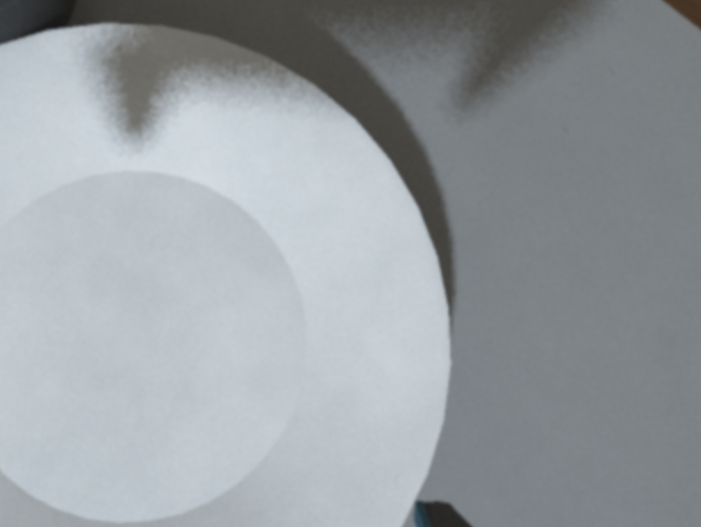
<question>How far is the plate at [113, 352] from where the picture was taken?
(A) 0.058 metres
(B) 0.213 metres
(C) 0.111 metres</question>
<answer>(B)</answer>
<question>Can you tell how far the spot at [72, 443] is from the camera?
(A) 0.144 metres
(B) 0.208 metres
(C) 0.069 metres
(D) 0.100 metres</question>
<answer>(B)</answer>
<question>the spot at [69, 99] further from lens than the spot at [540, 0]
(A) Yes
(B) No</question>
<answer>(B)</answer>
